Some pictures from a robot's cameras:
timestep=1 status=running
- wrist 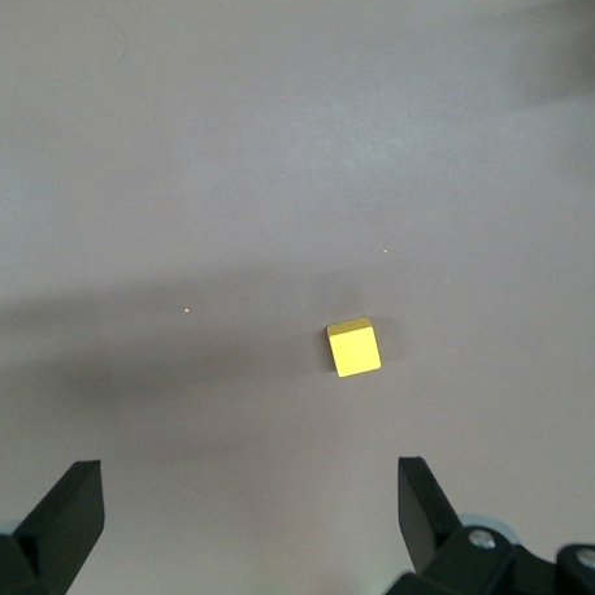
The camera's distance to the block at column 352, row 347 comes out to 22 in.
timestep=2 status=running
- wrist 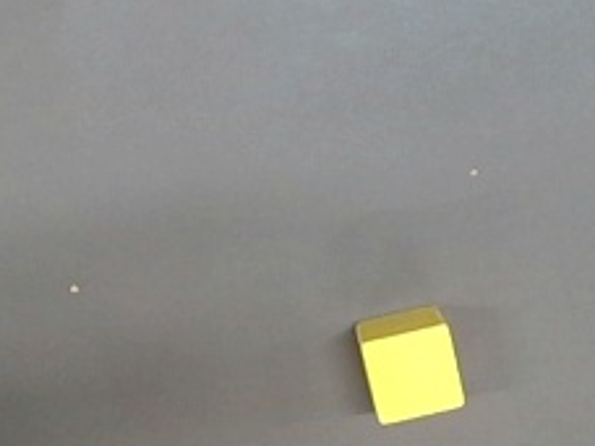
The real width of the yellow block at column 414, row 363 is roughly 2 in.
